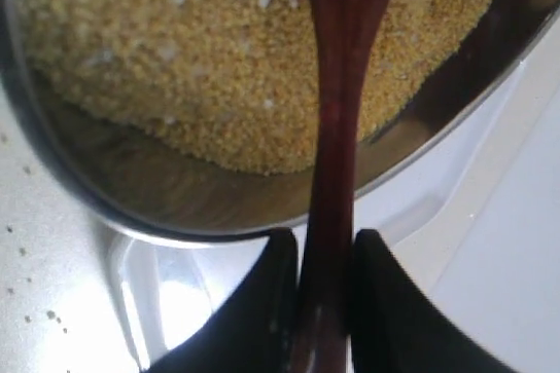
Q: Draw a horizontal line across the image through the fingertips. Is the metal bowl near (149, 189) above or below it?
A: above
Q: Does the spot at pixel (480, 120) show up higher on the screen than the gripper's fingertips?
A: yes
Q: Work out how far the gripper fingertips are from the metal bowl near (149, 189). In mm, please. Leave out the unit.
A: 47
